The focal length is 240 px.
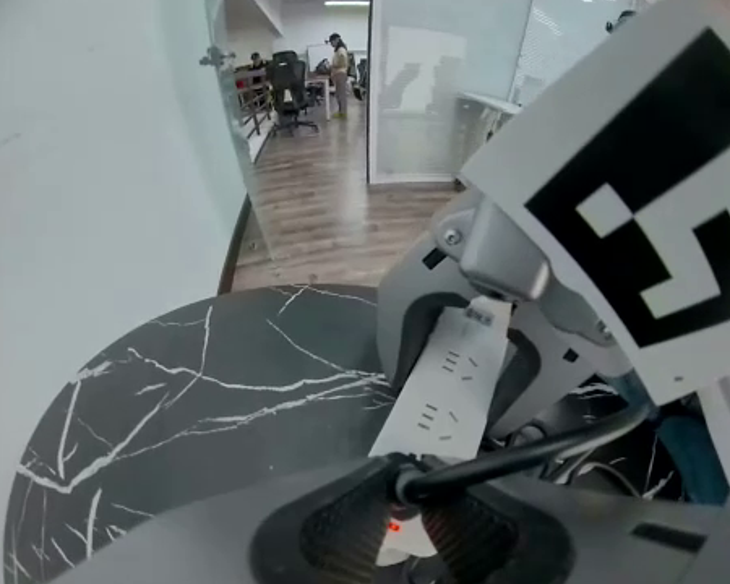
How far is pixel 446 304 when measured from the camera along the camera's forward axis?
119 millimetres

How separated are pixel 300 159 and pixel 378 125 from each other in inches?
44.92

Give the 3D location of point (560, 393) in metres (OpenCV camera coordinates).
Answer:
(0.099, 0.048, 0.093)

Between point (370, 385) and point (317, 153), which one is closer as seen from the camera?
point (370, 385)

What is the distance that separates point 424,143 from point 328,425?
2.317 metres

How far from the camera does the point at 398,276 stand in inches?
4.87

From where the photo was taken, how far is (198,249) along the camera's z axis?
1.068 meters

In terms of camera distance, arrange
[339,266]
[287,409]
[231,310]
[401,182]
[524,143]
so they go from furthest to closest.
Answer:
[401,182], [339,266], [231,310], [287,409], [524,143]

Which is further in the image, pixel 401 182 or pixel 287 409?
pixel 401 182

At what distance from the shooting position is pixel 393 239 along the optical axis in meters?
1.590

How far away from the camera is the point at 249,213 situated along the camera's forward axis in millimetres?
1891

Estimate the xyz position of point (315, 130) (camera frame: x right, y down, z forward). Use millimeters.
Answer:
(-726, -2271, 3276)

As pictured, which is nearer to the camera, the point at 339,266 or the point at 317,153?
the point at 339,266

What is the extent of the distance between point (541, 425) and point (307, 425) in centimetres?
17.7

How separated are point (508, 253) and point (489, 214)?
1.2 centimetres

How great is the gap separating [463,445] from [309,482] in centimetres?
9.4

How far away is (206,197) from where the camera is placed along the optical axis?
3.773ft

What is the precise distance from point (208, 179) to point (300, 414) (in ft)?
4.658

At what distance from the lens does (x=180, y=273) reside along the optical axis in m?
0.903

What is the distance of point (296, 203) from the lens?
1.954m

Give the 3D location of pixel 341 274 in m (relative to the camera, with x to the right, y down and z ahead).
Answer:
(-0.130, -0.095, 1.380)

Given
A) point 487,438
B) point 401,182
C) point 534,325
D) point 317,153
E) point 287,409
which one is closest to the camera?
point 534,325

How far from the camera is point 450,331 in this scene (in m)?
0.170
